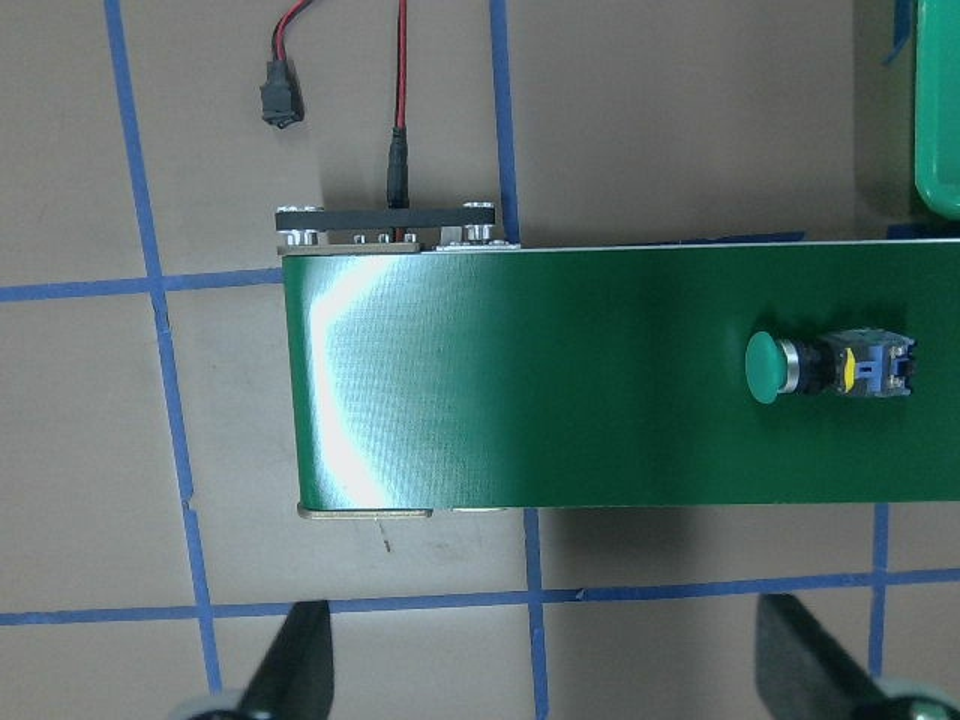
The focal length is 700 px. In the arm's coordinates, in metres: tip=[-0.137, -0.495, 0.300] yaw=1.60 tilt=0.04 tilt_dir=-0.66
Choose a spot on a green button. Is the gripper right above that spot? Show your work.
Green button: pixel (765, 356)
Where the gripper would land: (520, 403)
Offset right in the picture ≈ 0.130 m
Offset up in the picture ≈ 0.027 m
Picture right, in the arm's axes = (cos(yaw), sin(yaw)) = (cos(1.60), sin(1.60)) = (-0.029, 1.000)
Picture up, in the arm's axes = (-sin(yaw), cos(yaw)) = (-1.000, -0.029)
Move = offset right × picture right + offset up × picture up = 0.130 × (-0.029, 1.000) + 0.027 × (-1.000, -0.029) = (-0.031, 0.129) m
Target = tip + move = (-0.137, -0.495) + (-0.031, 0.129) = (-0.168, -0.366) m
Distance to move = √((-0.031)² + 0.129²) = 0.133 m
Lined up (within 0.02 m)? 0.133 ≥ 0.02, so no
